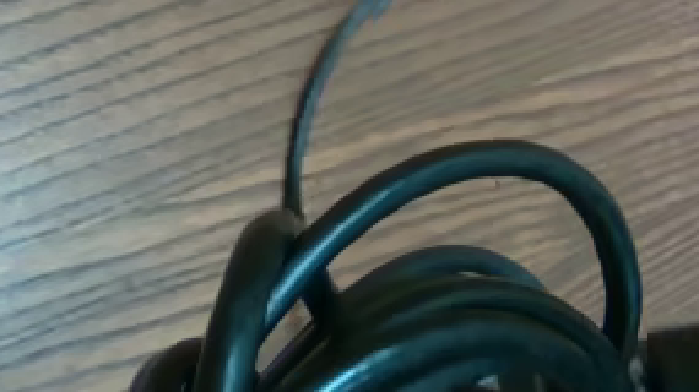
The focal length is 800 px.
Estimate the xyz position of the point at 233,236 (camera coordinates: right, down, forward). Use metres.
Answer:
(-0.039, 0.014, 0.267)

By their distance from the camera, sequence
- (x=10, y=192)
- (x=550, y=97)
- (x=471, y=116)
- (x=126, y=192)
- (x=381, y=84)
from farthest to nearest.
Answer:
(x=550, y=97), (x=471, y=116), (x=381, y=84), (x=126, y=192), (x=10, y=192)

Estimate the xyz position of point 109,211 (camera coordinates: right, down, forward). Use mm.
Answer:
(-75, 5, 242)

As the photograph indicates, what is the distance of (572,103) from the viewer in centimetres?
37.9

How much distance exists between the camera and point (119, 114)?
0.826 ft

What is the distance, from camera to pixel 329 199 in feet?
0.960

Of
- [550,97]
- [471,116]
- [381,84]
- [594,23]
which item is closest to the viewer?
[381,84]

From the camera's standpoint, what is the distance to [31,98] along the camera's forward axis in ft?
0.771

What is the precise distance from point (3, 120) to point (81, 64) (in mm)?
33

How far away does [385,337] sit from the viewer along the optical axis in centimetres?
9.3

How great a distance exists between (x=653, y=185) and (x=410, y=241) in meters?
0.145

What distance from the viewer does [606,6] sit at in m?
0.406

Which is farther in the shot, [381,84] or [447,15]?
[447,15]

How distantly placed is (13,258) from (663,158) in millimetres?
304

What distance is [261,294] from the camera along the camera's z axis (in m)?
0.085

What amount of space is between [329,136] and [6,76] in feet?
0.385

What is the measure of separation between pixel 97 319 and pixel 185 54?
96mm

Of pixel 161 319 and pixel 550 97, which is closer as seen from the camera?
pixel 161 319

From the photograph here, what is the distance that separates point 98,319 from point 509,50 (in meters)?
0.214

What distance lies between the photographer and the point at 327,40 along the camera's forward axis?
308 mm

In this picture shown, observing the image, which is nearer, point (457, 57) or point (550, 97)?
point (457, 57)

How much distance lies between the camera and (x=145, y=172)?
0.253 metres

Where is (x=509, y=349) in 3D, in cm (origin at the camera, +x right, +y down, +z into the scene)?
(2.0, 2.0, 10.6)
